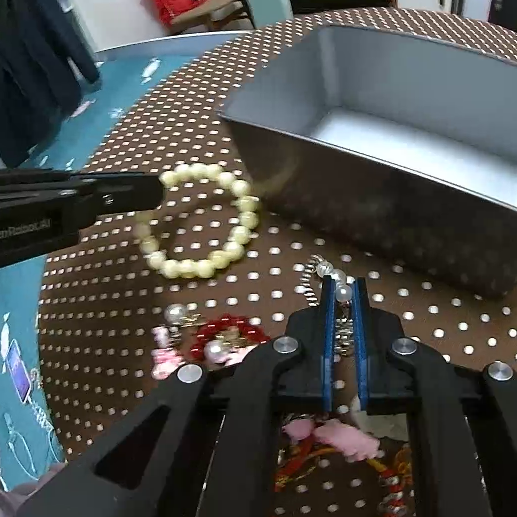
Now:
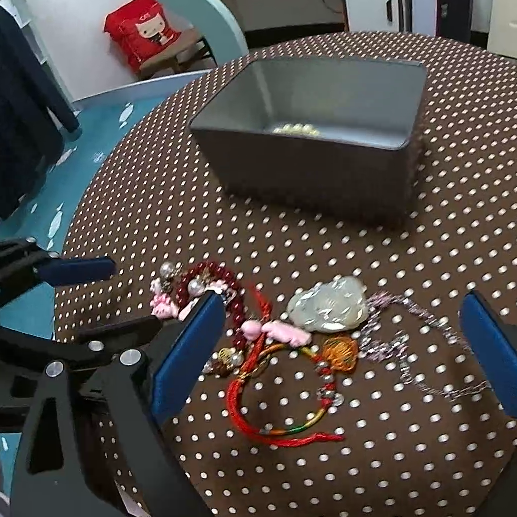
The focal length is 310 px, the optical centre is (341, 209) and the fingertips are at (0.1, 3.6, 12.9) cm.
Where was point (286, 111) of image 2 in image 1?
[353, 98]
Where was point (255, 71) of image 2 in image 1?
[321, 39]
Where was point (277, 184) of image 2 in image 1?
[341, 213]
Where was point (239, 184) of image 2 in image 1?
[282, 198]
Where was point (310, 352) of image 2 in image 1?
[379, 466]
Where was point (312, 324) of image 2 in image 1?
[384, 432]
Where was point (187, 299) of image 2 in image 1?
[203, 362]
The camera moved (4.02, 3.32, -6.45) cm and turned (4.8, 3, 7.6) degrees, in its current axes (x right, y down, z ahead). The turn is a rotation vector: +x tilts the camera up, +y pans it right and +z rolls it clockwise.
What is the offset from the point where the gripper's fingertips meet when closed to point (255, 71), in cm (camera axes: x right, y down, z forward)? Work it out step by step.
Same point in image 1: (321, 39)
Lens distortion: too large to triangulate
Depth by eye ≈ 23.5 cm
Right of the camera ≈ -7.3 cm
Down from the camera ≈ -11.6 cm
From the fingertips = (right, down, depth) − fingertips = (-7.3, -11.6, 23.5) − (0.1, 3.6, 12.9) = (-7.4, -15.2, 10.6) cm
Between the fingers? no
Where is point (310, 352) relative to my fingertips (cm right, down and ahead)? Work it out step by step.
Same point in image 1: (379, 466)
Lens distortion: too large to triangulate
Depth by eye ≈ 15.0 cm
Right of the camera ≈ -1.6 cm
Down from the camera ≈ 7.5 cm
From the fingertips = (right, down, depth) − fingertips = (-1.6, 7.5, 15.0) − (0.1, 3.6, 12.9) = (-1.7, 3.9, 2.1) cm
Between the fingers? no
